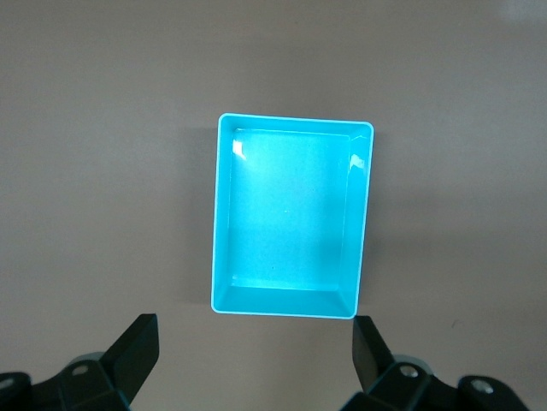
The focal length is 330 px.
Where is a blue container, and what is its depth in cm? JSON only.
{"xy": [293, 175], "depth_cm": 62.1}
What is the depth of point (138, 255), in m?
0.633
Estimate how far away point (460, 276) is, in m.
0.652
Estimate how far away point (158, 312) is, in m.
0.647
